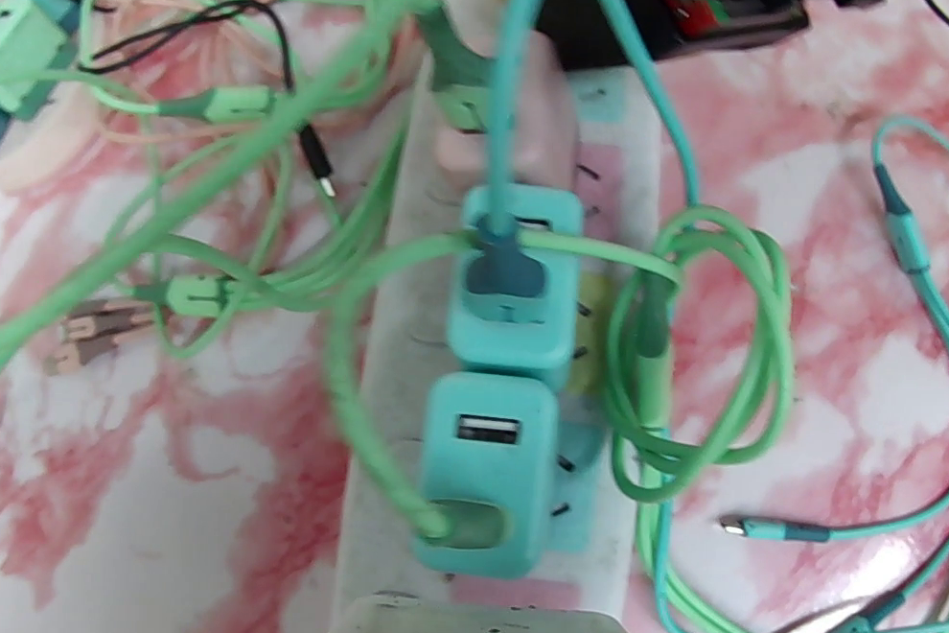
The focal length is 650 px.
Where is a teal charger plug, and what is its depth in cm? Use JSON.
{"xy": [488, 429], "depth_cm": 12.5}
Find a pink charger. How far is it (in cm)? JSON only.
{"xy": [548, 132], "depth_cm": 14.0}
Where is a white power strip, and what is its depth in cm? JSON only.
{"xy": [582, 573], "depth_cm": 16.0}
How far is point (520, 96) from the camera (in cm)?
13.4
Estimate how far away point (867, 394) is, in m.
0.19
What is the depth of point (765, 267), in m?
0.12
